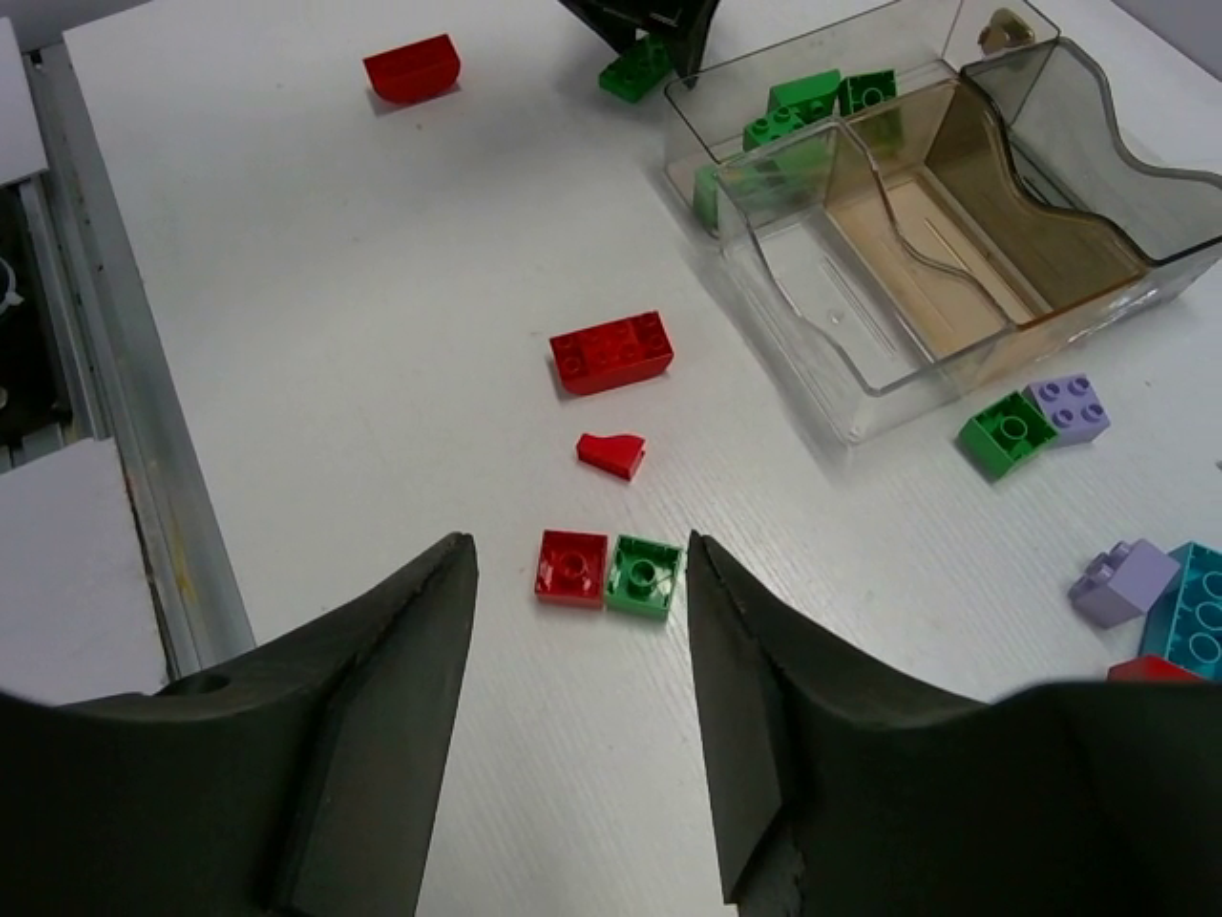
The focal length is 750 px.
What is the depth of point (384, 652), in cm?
9.1
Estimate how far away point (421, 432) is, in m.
0.418
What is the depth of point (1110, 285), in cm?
38.3
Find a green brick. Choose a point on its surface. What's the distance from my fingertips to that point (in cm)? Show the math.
Where the fingertips would meet: at (579, 553), depth: about 14.9 cm
Green brick: at (642, 581), depth: about 36.4 cm
Forward = object depth - fingertip depth = 36.4 - 14.9 = 21.5 cm
Right of the fingertips: about 2.1 cm
Down from the fingertips: about 3.8 cm
Straight-line distance = sqrt(forward^2 + right^2 + down^2) = sqrt(21.5^2 + 2.1^2 + 3.8^2) = 21.9 cm
